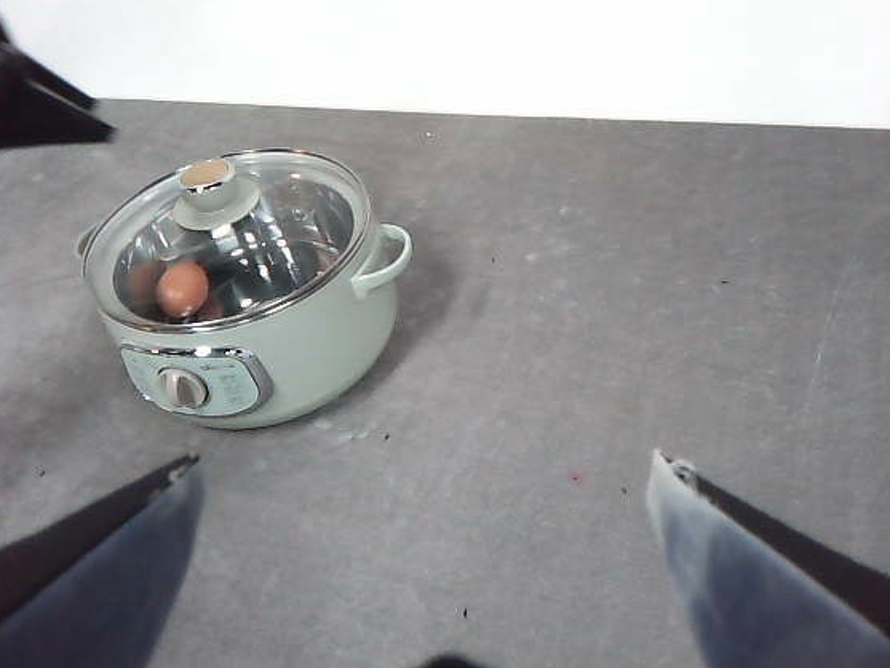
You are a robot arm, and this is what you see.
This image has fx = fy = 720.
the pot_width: 233 millimetres
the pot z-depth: 547 millimetres
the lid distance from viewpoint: 661 millimetres
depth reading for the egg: 636 millimetres
